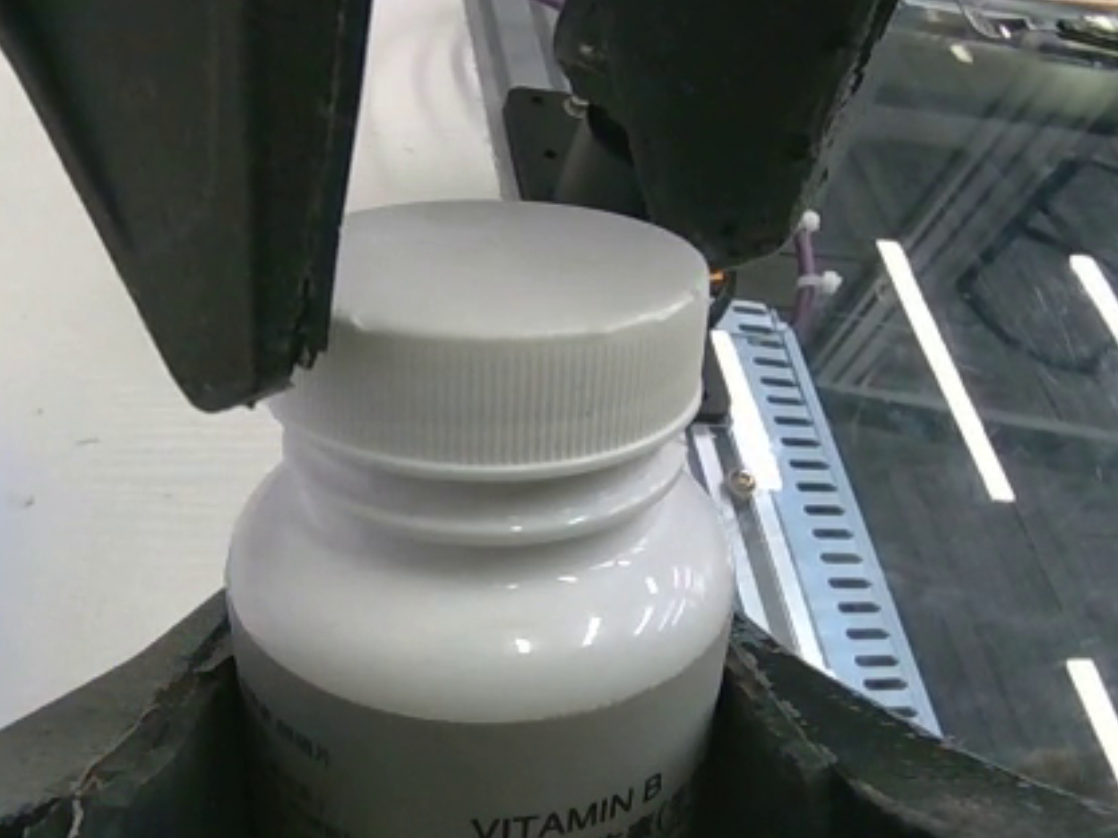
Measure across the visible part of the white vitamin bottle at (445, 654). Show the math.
Actual span ≈ 4.5 cm
Edge pixels: (235, 654), (724, 654)
Span in pixels = 724 - 235 = 489 px
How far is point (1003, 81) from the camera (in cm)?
66.0
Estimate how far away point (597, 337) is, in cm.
7.8
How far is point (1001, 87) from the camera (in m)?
0.66
